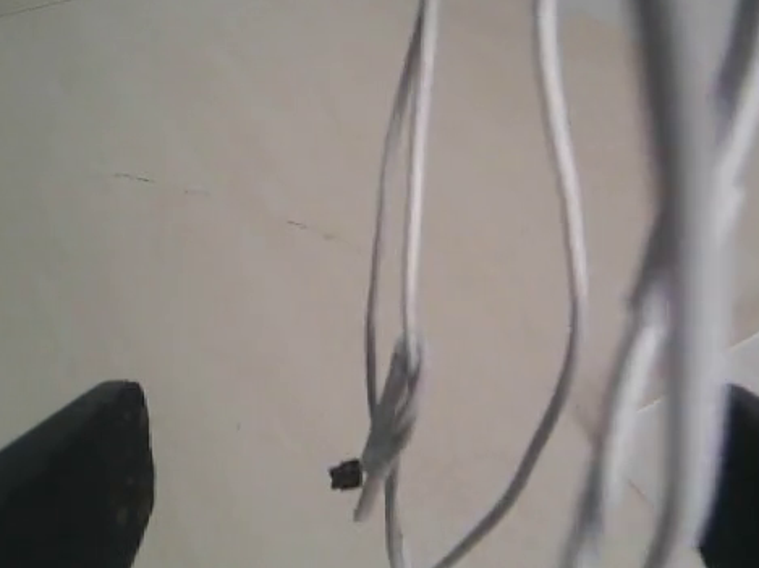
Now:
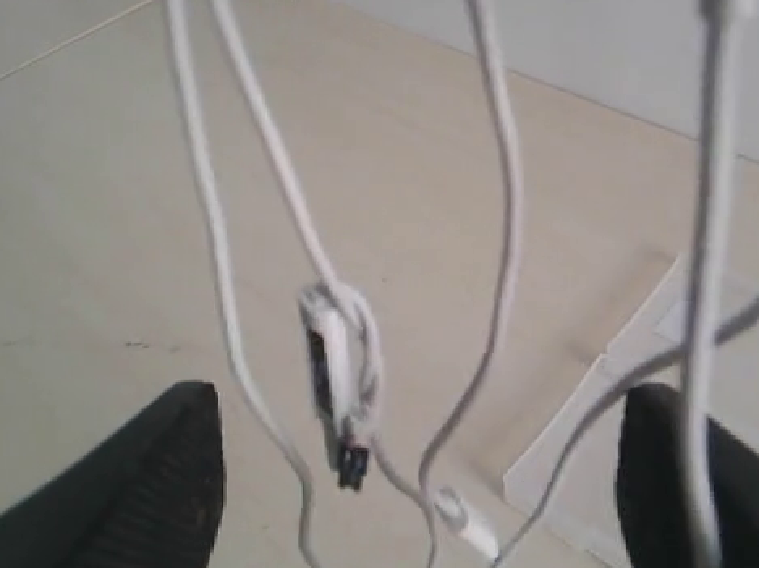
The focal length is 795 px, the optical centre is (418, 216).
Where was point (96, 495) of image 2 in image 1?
on the gripper
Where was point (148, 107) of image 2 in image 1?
[341, 25]
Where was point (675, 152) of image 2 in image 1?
out of view
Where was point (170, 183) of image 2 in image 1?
[350, 97]
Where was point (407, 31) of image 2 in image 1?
[593, 20]
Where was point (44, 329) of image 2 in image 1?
[220, 188]
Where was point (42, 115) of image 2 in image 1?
[248, 8]
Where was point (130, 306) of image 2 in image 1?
[296, 191]
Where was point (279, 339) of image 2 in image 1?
[421, 256]
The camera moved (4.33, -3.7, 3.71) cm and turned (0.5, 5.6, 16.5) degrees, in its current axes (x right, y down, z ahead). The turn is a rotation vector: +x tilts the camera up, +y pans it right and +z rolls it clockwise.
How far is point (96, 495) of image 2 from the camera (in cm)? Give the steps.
Same point in image 1: it moves with the camera, so can't triangulate
Depth: about 8.4 cm
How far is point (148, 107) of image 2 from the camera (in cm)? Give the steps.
Same point in image 1: (341, 25)
Lens distortion: small
Without the rotation = (341, 25) rotated by (-0.5, -5.6, -16.5) degrees = (212, 70)
Shift in x = 212 - 148 = 64 px
Pixels from centre = 212 - 418 = -206 px
Depth = (focal length * move right - pixels from centre * move ahead) / shift = (795 * 4.33 - (-206) * 3.71) / 64 = (3442.35 - (-764.26)) / 64 = 4206.61 / 64 = 65.7 cm
